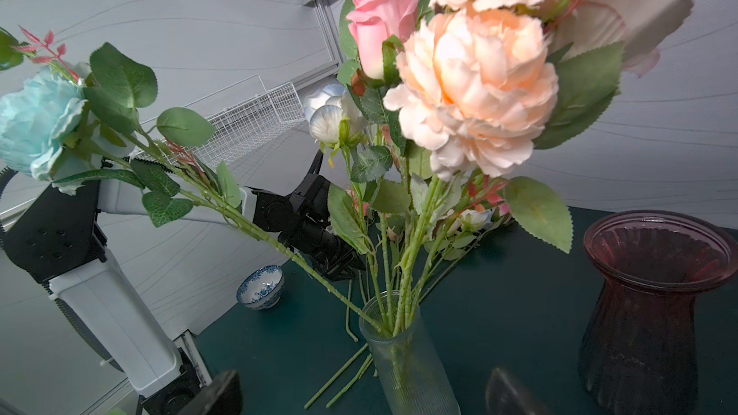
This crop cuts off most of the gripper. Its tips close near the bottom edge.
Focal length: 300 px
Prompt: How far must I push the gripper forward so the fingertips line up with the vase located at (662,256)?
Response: 181 millimeters.

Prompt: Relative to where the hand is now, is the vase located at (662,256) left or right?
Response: Right.

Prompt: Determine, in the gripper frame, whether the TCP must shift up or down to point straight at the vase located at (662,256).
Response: Down.

